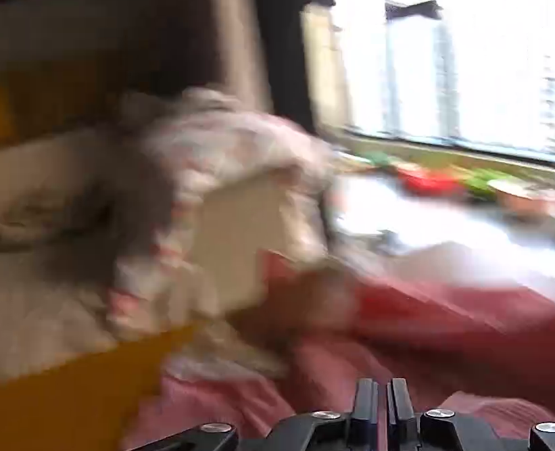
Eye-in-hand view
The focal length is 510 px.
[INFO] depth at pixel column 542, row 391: 28.5 centimeters
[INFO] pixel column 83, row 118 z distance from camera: 147.3 centimeters
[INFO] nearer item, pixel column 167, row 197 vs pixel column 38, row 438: pixel column 38, row 438
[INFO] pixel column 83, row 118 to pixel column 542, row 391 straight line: 148.9 centimeters
